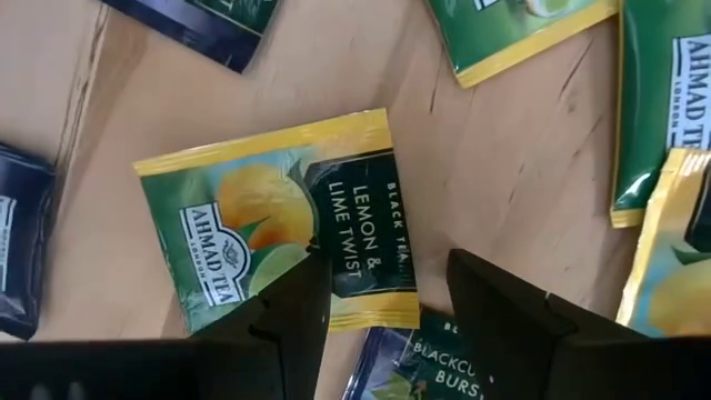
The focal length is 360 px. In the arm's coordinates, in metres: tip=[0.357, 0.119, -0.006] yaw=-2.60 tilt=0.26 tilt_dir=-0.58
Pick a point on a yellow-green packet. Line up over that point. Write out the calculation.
Yellow-green packet: pixel (283, 235)
Going straight down, the gripper lands at: (395, 262)
Offset right in the picture ≈ -0.034 m
Offset up in the picture ≈ 0.008 m
Picture right, in the arm's axes = (cos(yaw), sin(yaw)) = (cos(-2.60), sin(-2.60)) = (-0.857, -0.516)
Picture up, in the arm's axes = (-sin(yaw), cos(yaw)) = (0.516, -0.857)
Move = offset right × picture right + offset up × picture up = -0.034 × (-0.857, -0.516) + 0.008 × (0.516, -0.857) = (0.033, 0.011) m
Target = tip + move = (0.357, 0.119) + (0.033, 0.011) = (0.390, 0.130) m
Distance to move = √(0.033² + 0.011²) = 0.035 m
Lined up to begin with (within 0.02 m)? 0.035 ≥ 0.02, so no
